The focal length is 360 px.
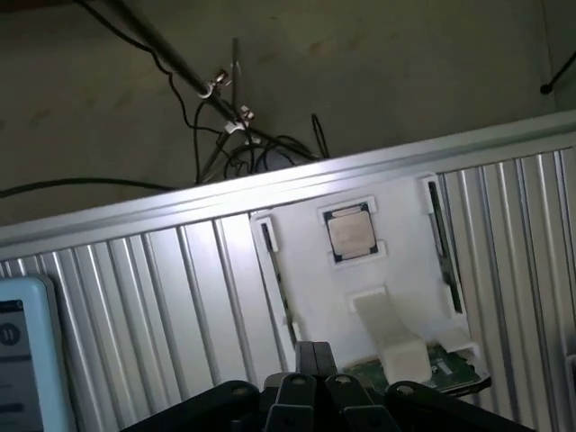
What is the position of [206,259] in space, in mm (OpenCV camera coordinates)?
(-87, 43, 382)

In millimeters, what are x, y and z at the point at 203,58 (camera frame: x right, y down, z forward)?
(-284, -548, 1197)

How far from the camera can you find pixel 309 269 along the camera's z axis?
37.1cm

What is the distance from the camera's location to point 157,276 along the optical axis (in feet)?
1.260

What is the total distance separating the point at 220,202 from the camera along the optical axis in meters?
0.376

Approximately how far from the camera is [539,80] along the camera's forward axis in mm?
1180

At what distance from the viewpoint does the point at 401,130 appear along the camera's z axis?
3.902 ft

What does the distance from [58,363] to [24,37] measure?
1.330m

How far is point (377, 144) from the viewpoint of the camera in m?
1.194

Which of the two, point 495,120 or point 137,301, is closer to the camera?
point 137,301

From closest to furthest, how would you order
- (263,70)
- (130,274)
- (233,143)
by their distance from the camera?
(130,274), (233,143), (263,70)

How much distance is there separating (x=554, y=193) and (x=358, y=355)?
0.267 metres

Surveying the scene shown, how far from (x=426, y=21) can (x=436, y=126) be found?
356 mm

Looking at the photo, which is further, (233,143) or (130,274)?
(233,143)

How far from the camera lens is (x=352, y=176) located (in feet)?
1.221

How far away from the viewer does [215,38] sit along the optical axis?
47.00 inches

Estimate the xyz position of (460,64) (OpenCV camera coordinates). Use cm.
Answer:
(58.3, -52.5, 118.1)

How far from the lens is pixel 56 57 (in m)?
1.210

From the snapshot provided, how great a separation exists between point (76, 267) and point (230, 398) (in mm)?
360

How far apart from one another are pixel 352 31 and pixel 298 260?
3.549 ft

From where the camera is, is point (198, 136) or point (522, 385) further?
point (198, 136)

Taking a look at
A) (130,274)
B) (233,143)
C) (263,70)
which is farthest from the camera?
(263,70)

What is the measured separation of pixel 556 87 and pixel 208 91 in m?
1.220
